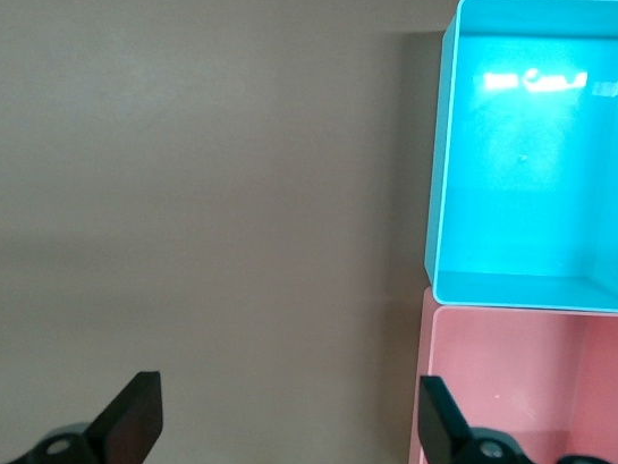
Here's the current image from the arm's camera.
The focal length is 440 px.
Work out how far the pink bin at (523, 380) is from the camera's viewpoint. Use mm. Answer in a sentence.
The pink bin at (523, 380) is at a depth of 589 mm.
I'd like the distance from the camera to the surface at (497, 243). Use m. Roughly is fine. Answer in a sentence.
The surface at (497, 243) sits 0.56 m from the camera.
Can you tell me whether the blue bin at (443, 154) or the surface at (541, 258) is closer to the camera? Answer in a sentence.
Of the blue bin at (443, 154) and the surface at (541, 258), the lower depth value goes to the blue bin at (443, 154).
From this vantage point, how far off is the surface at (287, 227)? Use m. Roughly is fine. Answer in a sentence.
The surface at (287, 227) lies at roughly 0.57 m from the camera.
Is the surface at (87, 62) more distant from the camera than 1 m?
No
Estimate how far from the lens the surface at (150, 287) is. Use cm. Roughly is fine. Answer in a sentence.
The surface at (150, 287) has a depth from the camera of 60 cm.
